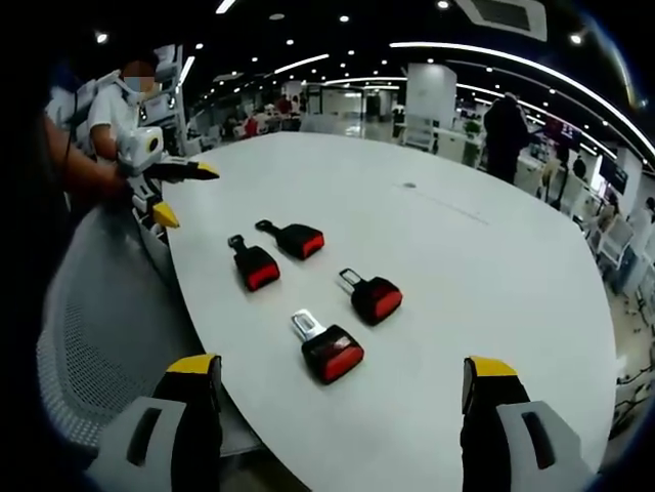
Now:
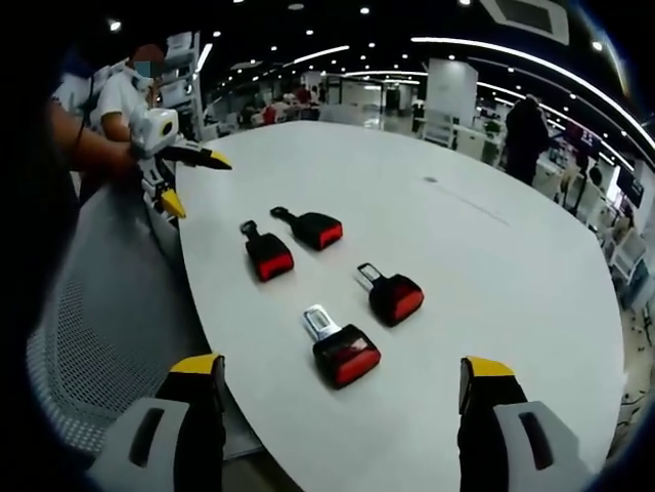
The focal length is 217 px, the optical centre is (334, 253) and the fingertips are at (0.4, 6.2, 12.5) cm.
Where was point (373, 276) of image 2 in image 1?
[353, 280]
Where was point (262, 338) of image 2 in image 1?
[254, 343]
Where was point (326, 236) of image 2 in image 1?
[309, 246]
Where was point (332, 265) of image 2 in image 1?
[315, 273]
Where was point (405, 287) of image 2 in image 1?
[384, 288]
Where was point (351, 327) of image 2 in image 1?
[335, 327]
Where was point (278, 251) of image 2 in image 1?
[265, 262]
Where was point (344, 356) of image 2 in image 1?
[330, 353]
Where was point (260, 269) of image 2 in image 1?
[248, 279]
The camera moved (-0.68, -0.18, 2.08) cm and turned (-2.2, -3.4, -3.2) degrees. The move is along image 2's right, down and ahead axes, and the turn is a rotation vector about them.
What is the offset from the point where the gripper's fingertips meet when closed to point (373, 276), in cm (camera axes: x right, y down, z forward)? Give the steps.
Same point in image 1: (353, 280)
Lens distortion: small
Without the rotation = (353, 280) rotated by (2.2, 3.4, 3.2) degrees = (365, 273)
Disparity in x = 365 - 373 = -8 px, too small to triangulate
Depth: about 28.0 cm
Right of the camera = (x - centre x) * depth / focal length = (373 - 334) * 28.0 / 217 = 5.0 cm
Down from the camera = (y - centre y) * depth / focal length = (276 - 253) * 28.0 / 217 = 3.0 cm
From the fingertips = (right, down, depth) - fingertips = (5.0, 3.0, 28.0) - (0.4, 6.2, 12.5) = (4.6, -3.2, 15.5) cm
Would the fingertips close on that exact spot? no
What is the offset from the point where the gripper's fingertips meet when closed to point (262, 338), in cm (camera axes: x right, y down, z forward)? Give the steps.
Same point in image 1: (254, 343)
Lens distortion: too large to triangulate
Depth: about 21.7 cm
Right of the camera: about -7.9 cm
Down from the camera: about 9.4 cm
From the fingertips = (right, down, depth) - fingertips = (-7.9, 9.4, 21.7) - (0.4, 6.2, 12.5) = (-8.3, 3.2, 9.2) cm
Would the fingertips close on that exact spot? no
